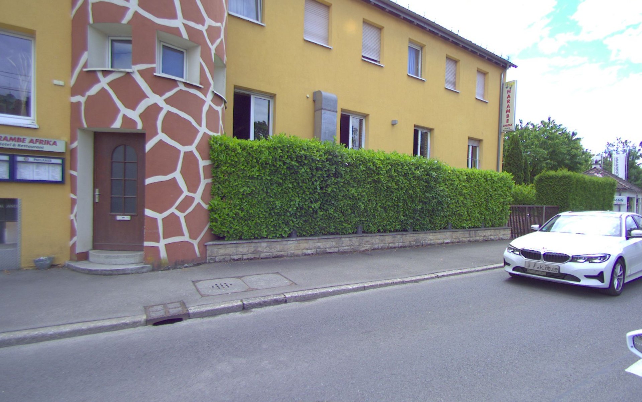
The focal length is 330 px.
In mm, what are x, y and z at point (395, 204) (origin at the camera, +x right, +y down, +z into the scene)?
(2129, 41, 9725)

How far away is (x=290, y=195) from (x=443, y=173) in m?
5.72

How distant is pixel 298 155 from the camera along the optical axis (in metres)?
7.79

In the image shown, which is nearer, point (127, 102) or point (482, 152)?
point (127, 102)

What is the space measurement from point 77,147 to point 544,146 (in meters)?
25.7

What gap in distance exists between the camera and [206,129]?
681 centimetres

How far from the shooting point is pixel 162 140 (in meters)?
6.03

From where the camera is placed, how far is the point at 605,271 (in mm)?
5972

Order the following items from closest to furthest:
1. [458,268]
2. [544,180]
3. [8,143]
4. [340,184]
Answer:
[8,143] < [458,268] < [340,184] < [544,180]

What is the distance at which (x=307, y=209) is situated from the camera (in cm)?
801

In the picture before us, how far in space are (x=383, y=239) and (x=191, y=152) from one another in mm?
5642

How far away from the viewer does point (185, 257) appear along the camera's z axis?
6412 mm

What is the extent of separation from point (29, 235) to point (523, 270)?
32.5 ft

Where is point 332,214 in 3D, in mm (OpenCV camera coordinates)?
(247, 267, 8534)

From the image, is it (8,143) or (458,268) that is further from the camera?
(458,268)

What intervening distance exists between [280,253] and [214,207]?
180 cm

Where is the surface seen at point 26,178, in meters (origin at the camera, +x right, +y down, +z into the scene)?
(-5.17, -0.41, 5.73)

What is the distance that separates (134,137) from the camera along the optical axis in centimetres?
625

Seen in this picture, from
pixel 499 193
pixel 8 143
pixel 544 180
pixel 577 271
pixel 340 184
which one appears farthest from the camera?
pixel 544 180

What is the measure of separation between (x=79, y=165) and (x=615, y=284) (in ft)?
33.3

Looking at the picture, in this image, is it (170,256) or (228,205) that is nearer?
(170,256)

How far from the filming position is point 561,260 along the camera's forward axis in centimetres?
634

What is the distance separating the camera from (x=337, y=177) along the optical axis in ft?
27.6
